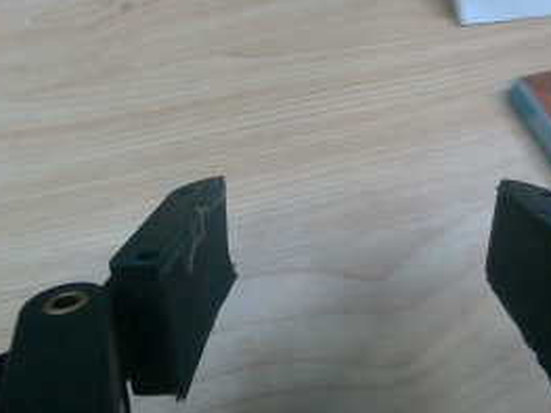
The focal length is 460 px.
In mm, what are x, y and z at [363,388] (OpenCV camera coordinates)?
(23, 48, 119)

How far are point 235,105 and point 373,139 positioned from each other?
0.176 ft

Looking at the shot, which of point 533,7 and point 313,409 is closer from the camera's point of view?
point 313,409

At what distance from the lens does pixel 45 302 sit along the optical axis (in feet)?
0.23

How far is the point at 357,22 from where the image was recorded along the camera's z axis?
193 mm

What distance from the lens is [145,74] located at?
18.6 cm

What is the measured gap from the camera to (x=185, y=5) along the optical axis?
0.21 meters

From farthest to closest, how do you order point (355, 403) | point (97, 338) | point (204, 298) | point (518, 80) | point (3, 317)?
point (518, 80), point (3, 317), point (355, 403), point (204, 298), point (97, 338)

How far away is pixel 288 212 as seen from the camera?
0.485ft

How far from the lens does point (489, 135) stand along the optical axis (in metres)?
0.16

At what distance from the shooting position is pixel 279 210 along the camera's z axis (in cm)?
14.9

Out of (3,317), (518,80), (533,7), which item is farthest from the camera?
(533,7)

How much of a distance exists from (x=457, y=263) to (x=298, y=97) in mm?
84

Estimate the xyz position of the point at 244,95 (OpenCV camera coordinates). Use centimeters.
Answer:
(-1.2, -4.3, 17.6)

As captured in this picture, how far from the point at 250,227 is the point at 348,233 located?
31 mm

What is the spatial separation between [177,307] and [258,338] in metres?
0.06

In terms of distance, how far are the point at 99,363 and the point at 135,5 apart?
0.629ft

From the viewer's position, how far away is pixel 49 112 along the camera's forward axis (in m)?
0.18

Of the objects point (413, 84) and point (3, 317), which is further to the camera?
point (413, 84)

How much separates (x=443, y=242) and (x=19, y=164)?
14.6 cm

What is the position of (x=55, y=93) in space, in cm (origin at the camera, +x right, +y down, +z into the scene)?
(-8.5, -4.4, 18.4)

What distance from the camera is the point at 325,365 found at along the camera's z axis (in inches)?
4.83
